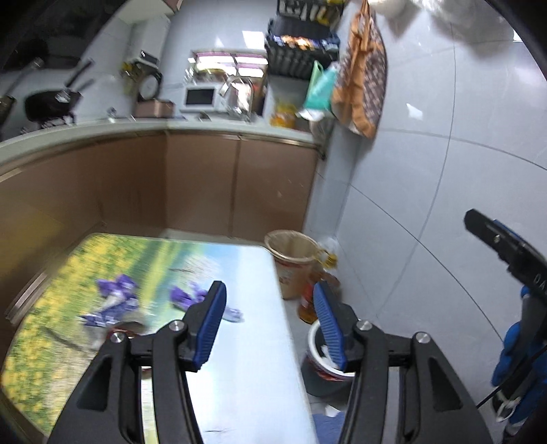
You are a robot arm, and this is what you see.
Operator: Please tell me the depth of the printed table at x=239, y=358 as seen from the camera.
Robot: Roughly 29.3 cm from the viewpoint.
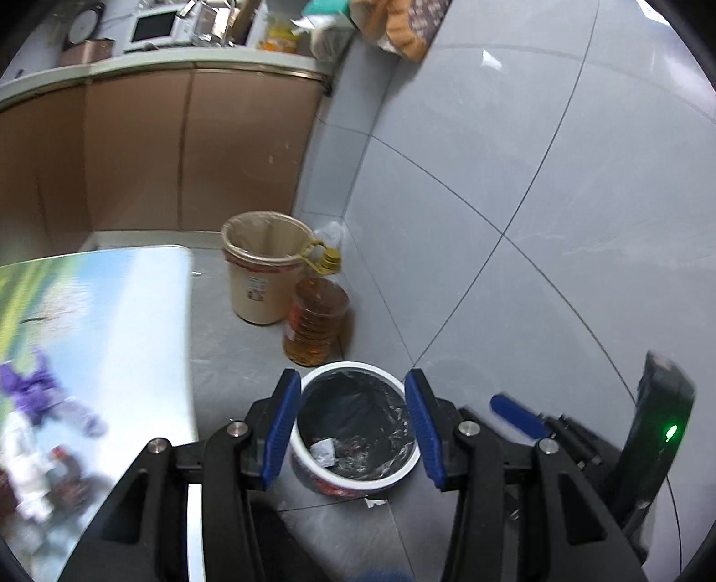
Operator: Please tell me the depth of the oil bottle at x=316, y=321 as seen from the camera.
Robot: Roughly 68.9 cm from the viewpoint.
